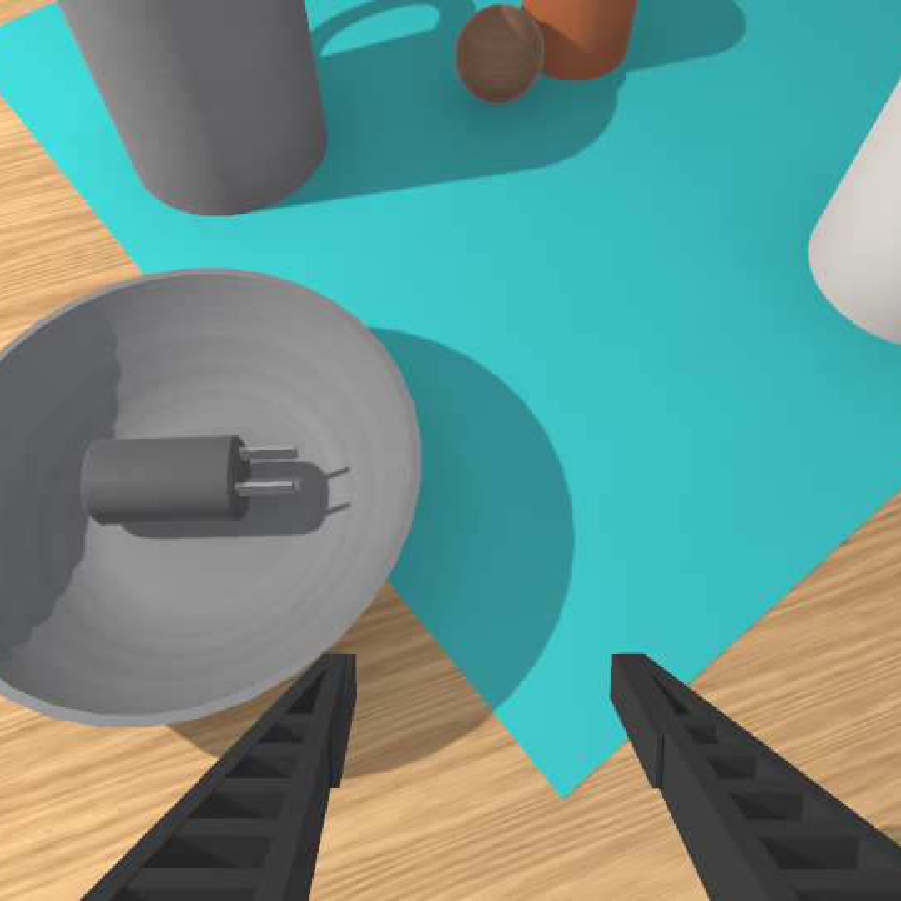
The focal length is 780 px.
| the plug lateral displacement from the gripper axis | Left: 8.9 centimetres. |
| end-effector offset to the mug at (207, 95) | Left: 9.1 centimetres / up: 14.5 centimetres / forward: 16.2 centimetres. |
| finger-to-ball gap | 27.8 centimetres. |
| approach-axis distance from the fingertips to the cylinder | 23.6 centimetres. |
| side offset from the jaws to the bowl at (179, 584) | Left: 9.2 centimetres. |
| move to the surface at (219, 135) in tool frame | Left: 9.1 centimetres / up: 13.5 centimetres / forward: 17.6 centimetres. |
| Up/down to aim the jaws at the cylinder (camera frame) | Up. |
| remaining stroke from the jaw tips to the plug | 9.9 centimetres. |
